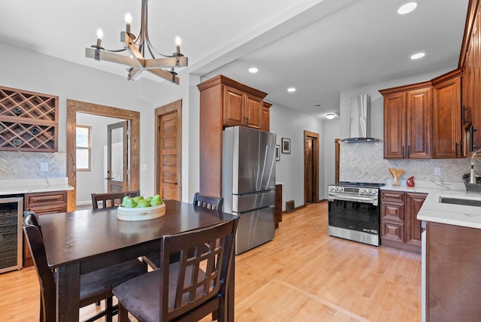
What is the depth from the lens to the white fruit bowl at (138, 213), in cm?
158.7
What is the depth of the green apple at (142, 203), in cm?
165.9
